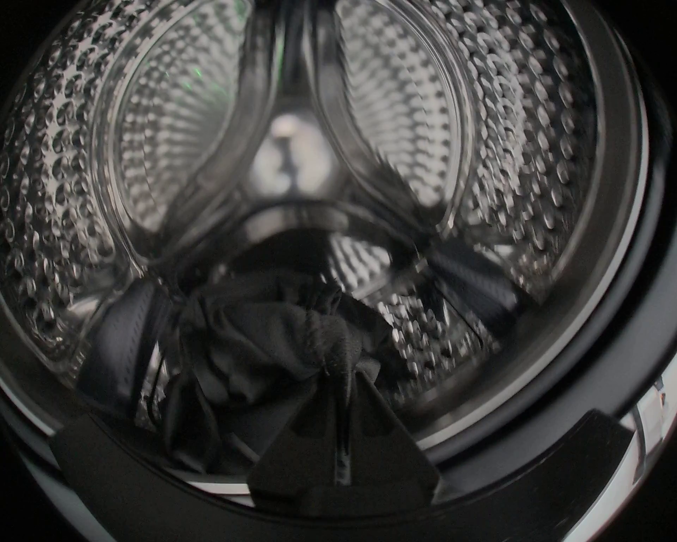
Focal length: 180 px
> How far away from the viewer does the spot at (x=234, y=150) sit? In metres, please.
Maybe 0.131 m.
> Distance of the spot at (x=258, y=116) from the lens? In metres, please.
The depth is 0.118 m.
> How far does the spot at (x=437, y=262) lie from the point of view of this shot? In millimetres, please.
It's about 254 mm away.
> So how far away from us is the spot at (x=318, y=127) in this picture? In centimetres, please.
Its depth is about 13.6 cm.
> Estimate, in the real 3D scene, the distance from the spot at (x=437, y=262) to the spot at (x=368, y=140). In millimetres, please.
It comes to 193 mm.
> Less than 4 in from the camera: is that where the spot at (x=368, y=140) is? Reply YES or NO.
NO
